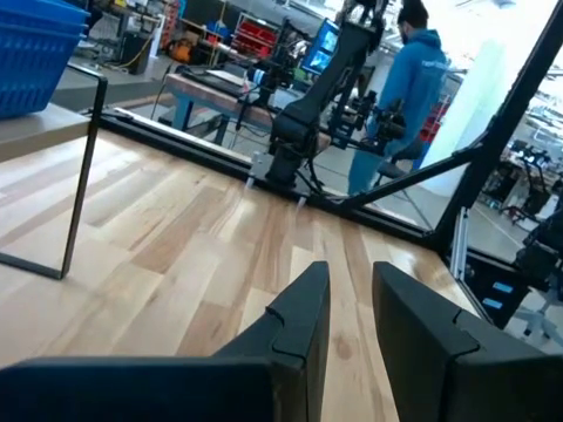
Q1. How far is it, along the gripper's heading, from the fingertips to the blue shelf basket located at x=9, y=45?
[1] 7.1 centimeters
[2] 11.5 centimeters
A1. [2]

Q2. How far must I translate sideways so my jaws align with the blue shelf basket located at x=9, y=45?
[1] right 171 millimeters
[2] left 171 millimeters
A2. [2]

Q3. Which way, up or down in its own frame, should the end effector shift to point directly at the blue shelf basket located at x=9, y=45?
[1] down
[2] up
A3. [2]

